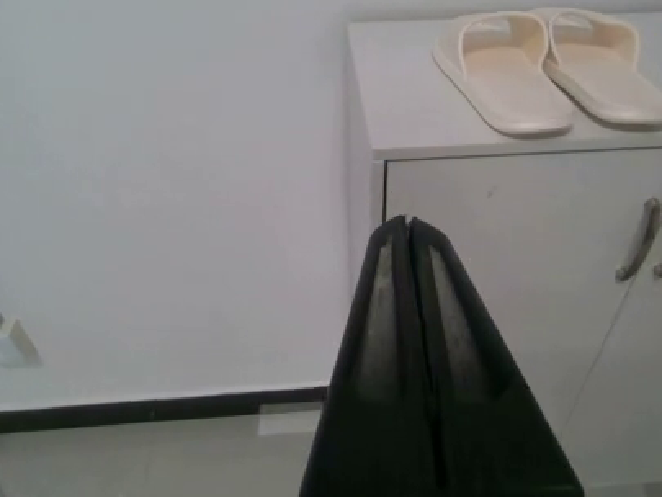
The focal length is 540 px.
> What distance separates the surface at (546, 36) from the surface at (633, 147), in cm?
12.1 cm.
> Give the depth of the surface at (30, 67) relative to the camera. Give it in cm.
59.3 cm.
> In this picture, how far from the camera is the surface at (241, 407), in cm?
100.5 cm.
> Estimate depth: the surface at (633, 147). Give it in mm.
384 mm.
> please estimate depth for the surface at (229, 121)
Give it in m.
0.645 m.
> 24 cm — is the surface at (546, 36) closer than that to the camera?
No.
